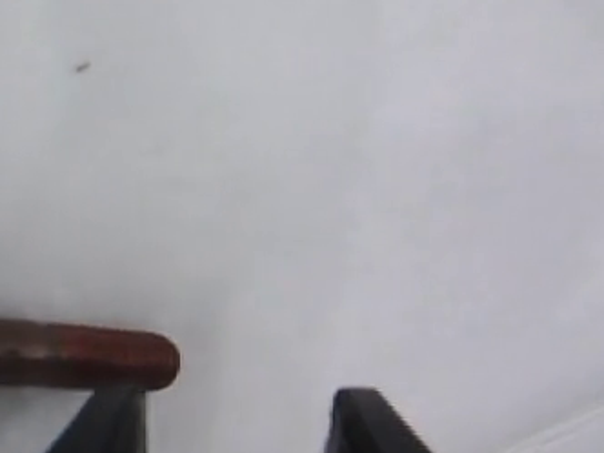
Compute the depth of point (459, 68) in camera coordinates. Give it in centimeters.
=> 18.2 cm, roughly.
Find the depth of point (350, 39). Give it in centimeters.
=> Maybe 15.8 cm.
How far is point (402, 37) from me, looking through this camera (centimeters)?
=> Roughly 16.7 cm from the viewpoint.
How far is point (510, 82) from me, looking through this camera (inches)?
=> Estimated at 7.7 in.
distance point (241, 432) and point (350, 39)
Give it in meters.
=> Around 0.082 m.
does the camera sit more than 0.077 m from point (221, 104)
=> Yes.
